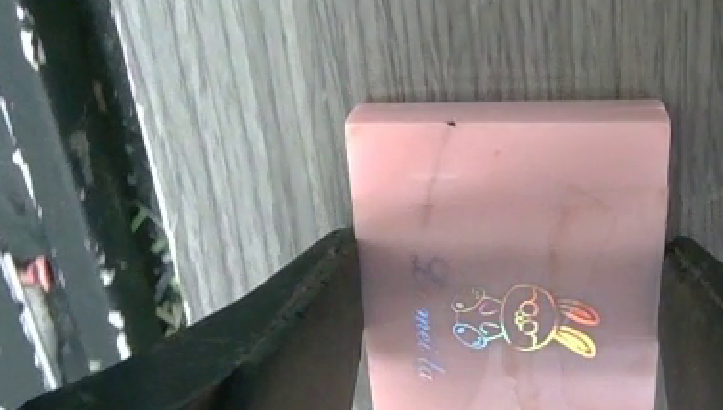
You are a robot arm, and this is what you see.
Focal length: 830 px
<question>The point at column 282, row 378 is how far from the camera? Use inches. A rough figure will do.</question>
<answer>4 in</answer>
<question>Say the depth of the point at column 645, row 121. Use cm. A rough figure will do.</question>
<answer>12 cm</answer>
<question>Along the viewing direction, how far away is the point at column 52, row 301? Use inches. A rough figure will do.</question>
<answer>7 in</answer>
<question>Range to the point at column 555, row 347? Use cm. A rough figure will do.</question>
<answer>14 cm</answer>
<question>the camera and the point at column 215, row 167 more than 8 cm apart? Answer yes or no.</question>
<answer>yes</answer>
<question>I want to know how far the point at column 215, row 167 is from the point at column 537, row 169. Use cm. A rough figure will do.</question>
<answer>6 cm</answer>
